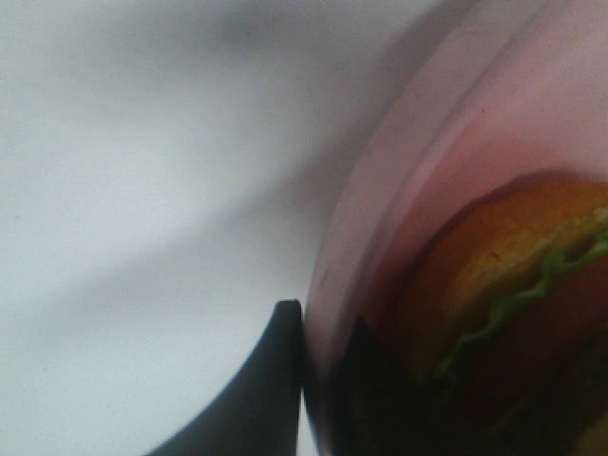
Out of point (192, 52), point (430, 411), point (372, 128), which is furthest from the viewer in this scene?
point (372, 128)

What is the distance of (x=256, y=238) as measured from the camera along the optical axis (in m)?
0.16

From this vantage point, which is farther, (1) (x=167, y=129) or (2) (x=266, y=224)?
(2) (x=266, y=224)

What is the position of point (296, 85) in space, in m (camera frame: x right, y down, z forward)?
(-0.002, -0.037, 0.138)

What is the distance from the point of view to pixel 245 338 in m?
0.18

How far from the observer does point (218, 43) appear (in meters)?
0.13

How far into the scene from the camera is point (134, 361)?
6.66 inches

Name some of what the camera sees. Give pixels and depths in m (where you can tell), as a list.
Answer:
- pink plate (399, 190)
- burger (503, 276): 0.107 m

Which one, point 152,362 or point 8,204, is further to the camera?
point 152,362

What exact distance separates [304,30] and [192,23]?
30mm

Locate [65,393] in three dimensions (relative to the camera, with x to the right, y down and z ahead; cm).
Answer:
(-8.3, 6.4, 16.8)

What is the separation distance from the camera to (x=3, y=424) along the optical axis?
16.7 cm

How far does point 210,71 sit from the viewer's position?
130 millimetres

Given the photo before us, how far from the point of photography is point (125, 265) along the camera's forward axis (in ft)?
0.49

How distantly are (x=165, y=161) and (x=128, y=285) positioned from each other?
0.146 feet

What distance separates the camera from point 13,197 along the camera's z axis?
132 millimetres

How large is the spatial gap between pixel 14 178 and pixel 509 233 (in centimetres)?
12.7
